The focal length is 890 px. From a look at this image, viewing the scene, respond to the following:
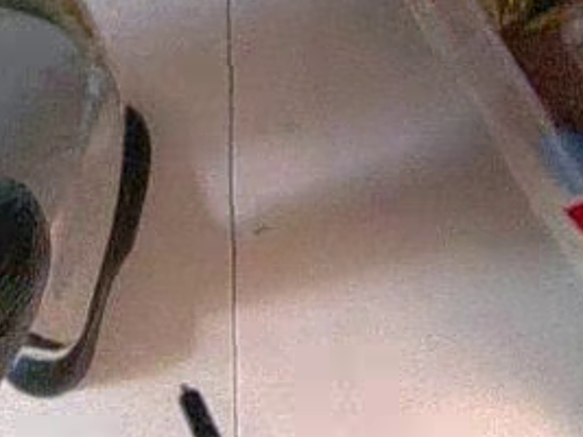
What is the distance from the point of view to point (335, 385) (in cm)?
60.6

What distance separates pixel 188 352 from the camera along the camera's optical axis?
60.3 centimetres

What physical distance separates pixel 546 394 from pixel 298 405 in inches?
6.73

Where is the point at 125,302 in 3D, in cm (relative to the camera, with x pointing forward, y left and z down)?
(59.9, 11.2, 5.6)

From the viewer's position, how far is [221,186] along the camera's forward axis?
0.60m

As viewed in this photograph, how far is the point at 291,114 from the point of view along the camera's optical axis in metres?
0.60

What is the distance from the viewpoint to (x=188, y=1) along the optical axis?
0.59 meters

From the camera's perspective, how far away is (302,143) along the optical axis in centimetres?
60.4

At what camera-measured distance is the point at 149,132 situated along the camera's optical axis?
59.7 centimetres

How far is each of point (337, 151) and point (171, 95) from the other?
11.9 cm

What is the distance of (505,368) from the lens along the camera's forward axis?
0.61 metres

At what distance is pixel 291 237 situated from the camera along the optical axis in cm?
60.7

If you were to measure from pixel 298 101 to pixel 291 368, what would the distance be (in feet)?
0.59

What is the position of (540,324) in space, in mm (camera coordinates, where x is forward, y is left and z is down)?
(619, -170, 72)

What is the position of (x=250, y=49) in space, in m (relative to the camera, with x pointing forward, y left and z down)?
(0.597, 0.028, -0.116)
